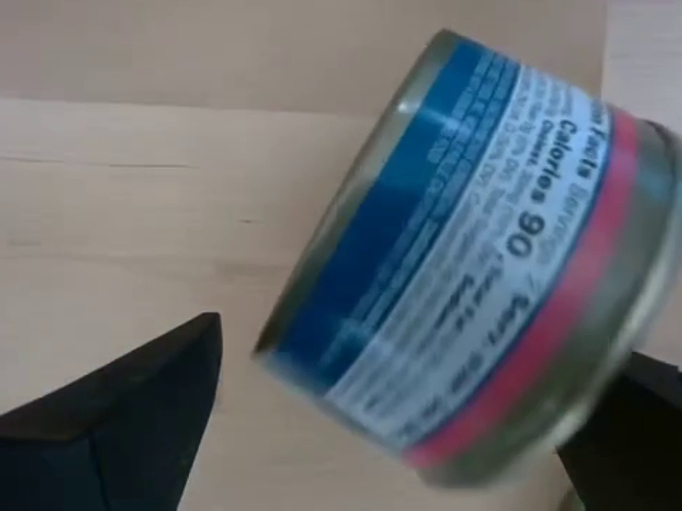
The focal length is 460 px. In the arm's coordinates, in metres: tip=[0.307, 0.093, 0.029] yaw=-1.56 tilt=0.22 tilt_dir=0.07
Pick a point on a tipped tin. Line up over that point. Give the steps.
Tipped tin: at (479, 270)
Where the gripper would land: (379, 333)
Error right in the picture: about 0.009 m
Error up in the picture: about 0.022 m
Picture right, in the arm's axes = (cos(yaw), sin(yaw)) = (cos(-1.56), sin(-1.56)) = (0.011, -1.000)
Picture up, in the arm's axes = (-sin(yaw), cos(yaw)) = (1.000, 0.011)
Move = error right * picture right + error up * picture up = 0.009 * (0.011, -1.000) + 0.022 * (1.000, 0.011) = (0.022, -0.009) m
New position = tip + move = (0.307, 0.093) + (0.022, -0.009) = (0.329, 0.084) m
Length of the move = sqrt(0.022^2 + (-0.009)^2) = 0.024 m
Lined up before moving (within 0.02 m)? 0.024 >= 0.02, so no
